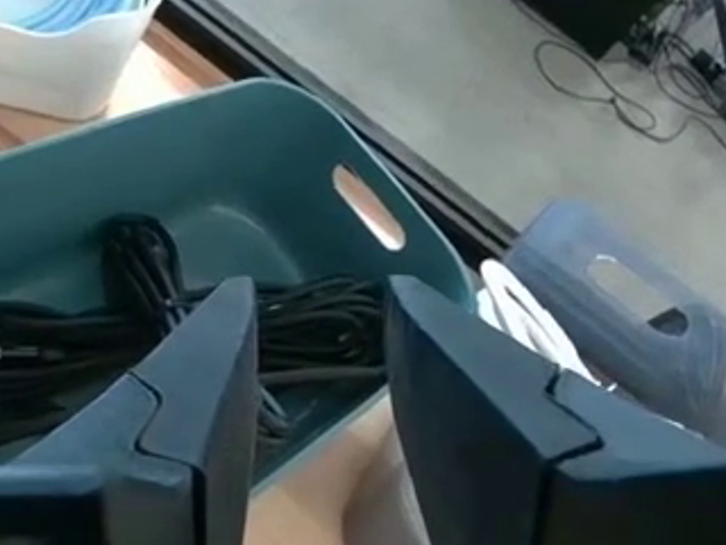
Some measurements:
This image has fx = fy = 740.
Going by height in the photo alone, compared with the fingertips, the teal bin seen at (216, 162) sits higher.
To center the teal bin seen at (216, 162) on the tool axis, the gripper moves 36 mm left and 57 mm down.
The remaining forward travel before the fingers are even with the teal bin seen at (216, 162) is 248 mm.
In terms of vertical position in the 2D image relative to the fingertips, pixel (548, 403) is further down.
